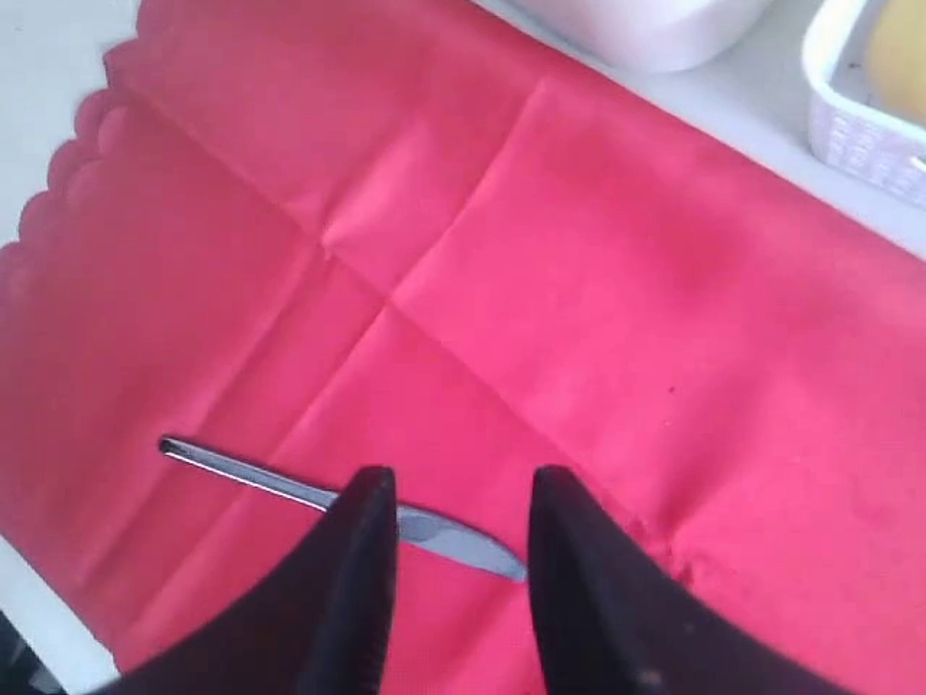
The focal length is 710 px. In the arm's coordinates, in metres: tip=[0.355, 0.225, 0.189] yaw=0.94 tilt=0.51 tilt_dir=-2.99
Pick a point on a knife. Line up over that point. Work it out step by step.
Knife: at (436, 529)
Spot straight below the gripper: (628, 400)
Error right in the picture: about -0.086 m
Error up in the picture: about -0.065 m
Picture right, in the arm's axes = (cos(yaw), sin(yaw)) = (cos(0.94), sin(0.94)) = (0.590, 0.808)
Picture up, in the arm's axes = (-sin(yaw), cos(yaw)) = (-0.808, 0.590)
Move = error right * picture right + error up * picture up = -0.086 * (0.590, 0.808) + (-0.065) * (-0.808, 0.590) = (0.002, -0.108) m
New position = tip + move = (0.355, 0.225) + (0.002, -0.108) = (0.357, 0.117) m
Distance to move = sqrt(0.002^2 + (-0.108)^2) = 0.108 m
Already lined up (within 0.02 m)? 0.108 >= 0.02, so no
